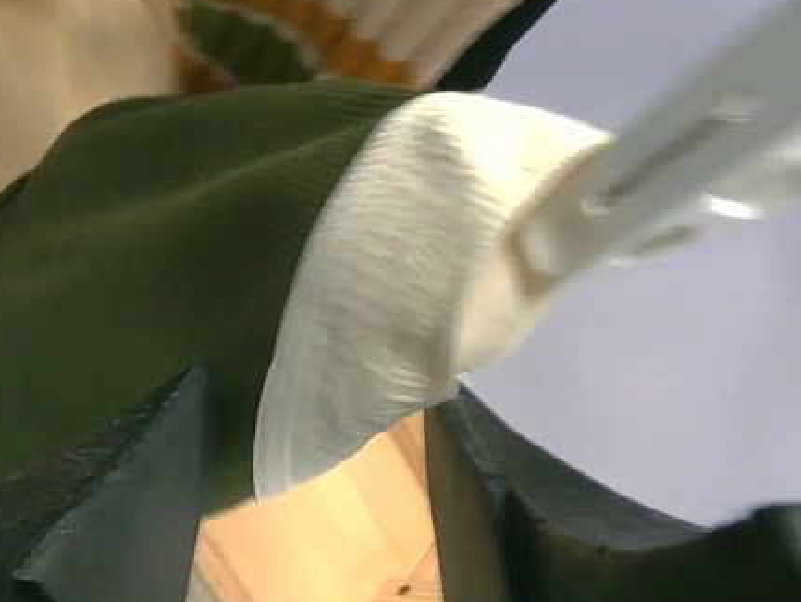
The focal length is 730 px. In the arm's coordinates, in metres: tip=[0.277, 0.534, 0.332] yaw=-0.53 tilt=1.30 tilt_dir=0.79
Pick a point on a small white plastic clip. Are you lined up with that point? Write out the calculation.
Small white plastic clip: pixel (798, 112)
Spot straight below the gripper: (316, 384)
Error right in the image ≈ -0.007 m (as if seen from straight overhead; perspective puts the point's pixel right of the landing spot)
Error up in the image ≈ 0.017 m
Image right, in the arm's axes = (cos(yaw), sin(yaw)) = (cos(-0.53), sin(-0.53)) = (0.863, -0.506)
Image up, in the arm's axes = (-sin(yaw), cos(yaw)) = (0.506, 0.863)
Move = error right * image right + error up * image up = -0.007 * (0.863, -0.506) + 0.017 * (0.506, 0.863) = (0.003, 0.018) m
Goal = tip + move = (0.277, 0.534) + (0.003, 0.018) = (0.280, 0.552) m
Length of the move = sqrt(0.003^2 + 0.018^2) = 0.018 m
Lined up (within 0.02 m)? 0.018 < 0.02, so yes
